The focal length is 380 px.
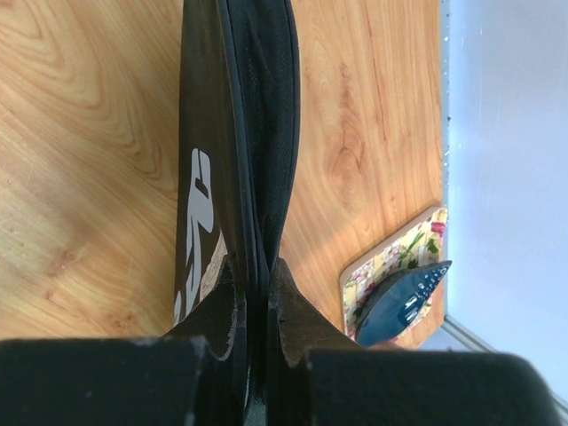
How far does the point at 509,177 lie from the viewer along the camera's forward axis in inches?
19.99

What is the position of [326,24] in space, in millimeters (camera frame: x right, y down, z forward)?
(34, -156, 319)

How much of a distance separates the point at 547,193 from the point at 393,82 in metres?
0.247

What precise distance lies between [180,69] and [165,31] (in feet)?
0.082

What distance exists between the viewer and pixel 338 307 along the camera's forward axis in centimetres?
57.4

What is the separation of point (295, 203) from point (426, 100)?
20.0cm

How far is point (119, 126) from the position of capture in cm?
25.6

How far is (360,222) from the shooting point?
0.496 metres

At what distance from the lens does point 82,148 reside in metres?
0.248

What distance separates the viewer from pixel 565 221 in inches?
19.23

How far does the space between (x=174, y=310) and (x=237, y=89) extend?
1.016ft

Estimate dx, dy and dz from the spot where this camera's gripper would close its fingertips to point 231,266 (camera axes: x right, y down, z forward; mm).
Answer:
(-6, -3, -32)

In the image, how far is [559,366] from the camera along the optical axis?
719 mm

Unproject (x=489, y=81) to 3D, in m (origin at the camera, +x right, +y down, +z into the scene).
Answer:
(0.227, -0.146, 0.437)

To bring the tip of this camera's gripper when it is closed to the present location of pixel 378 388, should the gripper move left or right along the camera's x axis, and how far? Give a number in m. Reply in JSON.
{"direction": "right", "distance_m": 0.018}

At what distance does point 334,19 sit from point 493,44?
7.62 inches

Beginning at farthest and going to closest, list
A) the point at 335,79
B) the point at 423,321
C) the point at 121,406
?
the point at 423,321 → the point at 335,79 → the point at 121,406

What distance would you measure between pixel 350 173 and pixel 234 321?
1.205 ft

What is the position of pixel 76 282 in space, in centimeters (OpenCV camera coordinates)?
(-16.4, 5.5, 29.2)

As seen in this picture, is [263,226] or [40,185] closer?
[263,226]

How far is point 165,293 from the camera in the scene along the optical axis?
0.355 metres

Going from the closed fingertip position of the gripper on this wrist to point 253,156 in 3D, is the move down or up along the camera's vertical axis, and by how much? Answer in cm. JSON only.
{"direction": "up", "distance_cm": 3.6}

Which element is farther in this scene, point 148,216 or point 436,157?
point 436,157

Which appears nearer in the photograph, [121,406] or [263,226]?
[121,406]

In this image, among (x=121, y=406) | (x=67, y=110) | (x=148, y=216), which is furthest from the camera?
(x=148, y=216)

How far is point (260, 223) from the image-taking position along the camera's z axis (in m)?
0.111

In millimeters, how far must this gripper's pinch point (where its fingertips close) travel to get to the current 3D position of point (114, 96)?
169
